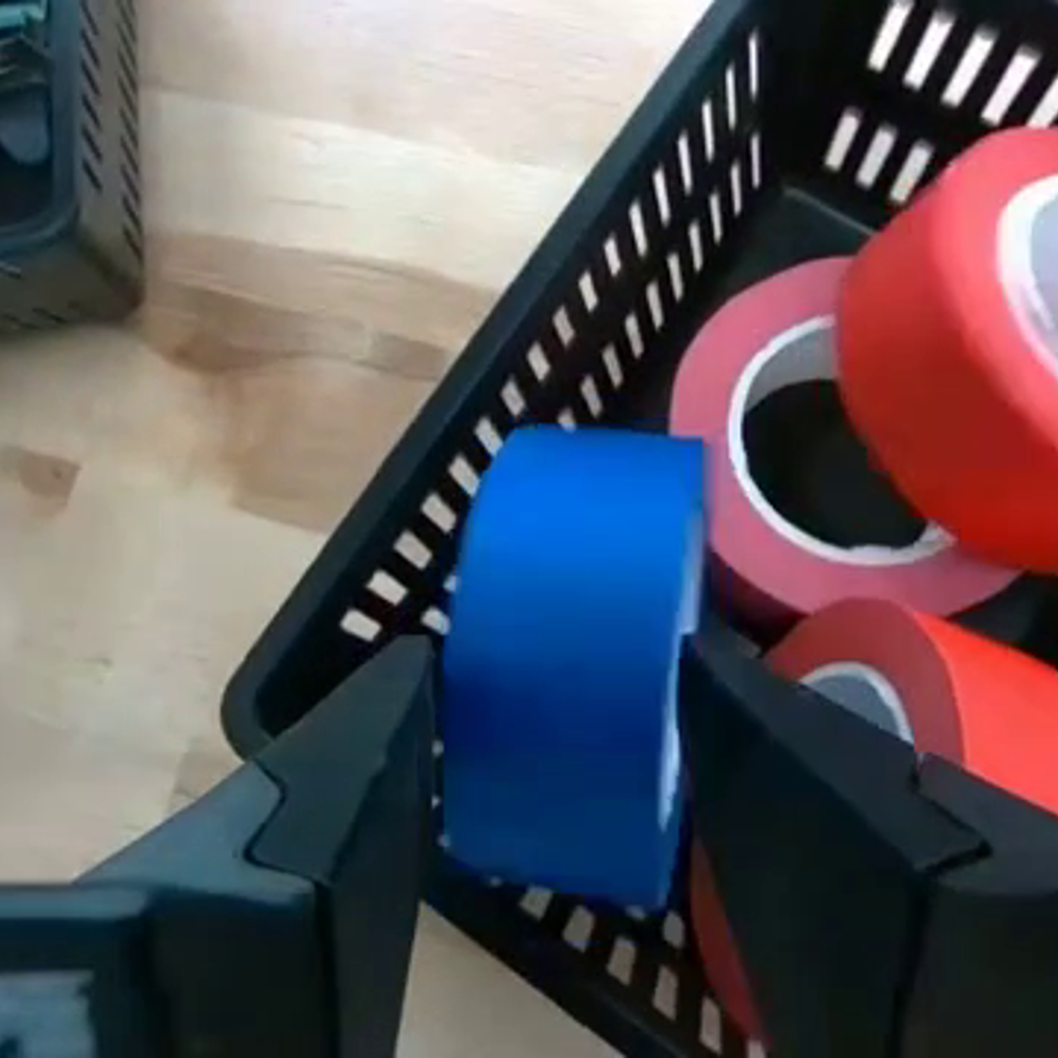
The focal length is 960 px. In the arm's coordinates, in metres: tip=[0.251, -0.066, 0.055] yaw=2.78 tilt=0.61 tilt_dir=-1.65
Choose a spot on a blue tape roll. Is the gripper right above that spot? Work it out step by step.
Blue tape roll: pixel (586, 530)
Going straight down, the gripper lands at: (580, 690)
Error right in the picture ≈ 0.001 m
Error up in the picture ≈ 0.017 m
Picture right, in the arm's axes = (cos(yaw), sin(yaw)) = (cos(2.78), sin(2.78)) = (-0.935, 0.354)
Picture up, in the arm's axes = (-sin(yaw), cos(yaw)) = (-0.354, -0.935)
Move = error right × picture right + error up × picture up = 0.001 × (-0.935, 0.354) + 0.017 × (-0.354, -0.935) = (-0.007, -0.016) m
Target = tip + move = (0.251, -0.066) + (-0.007, -0.016) = (0.244, -0.082) m
Distance to move = √((-0.007)² + (-0.016)²) = 0.017 m
Lined up (within 0.02 m)? 0.017 < 0.02, so yes
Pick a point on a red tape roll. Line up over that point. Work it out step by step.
Red tape roll: pixel (762, 351)
Going straight down, the gripper lands at: (580, 690)
Error right in the picture ≈ 0.027 m
Error up in the picture ≈ 0.057 m
Picture right, in the arm's axes = (cos(yaw), sin(yaw)) = (cos(2.78), sin(2.78)) = (-0.935, 0.354)
Picture up, in the arm's axes = (-sin(yaw), cos(yaw)) = (-0.354, -0.935)
Move = error right × picture right + error up × picture up = 0.027 × (-0.935, 0.354) + 0.057 × (-0.354, -0.935) = (-0.045, -0.044) m
Target = tip + move = (0.251, -0.066) + (-0.045, -0.044) = (0.206, -0.110) m
Distance to move = √((-0.045)² + (-0.044)²) = 0.063 m
Lined up already (within 0.02 m)? 0.063 ≥ 0.02, so no
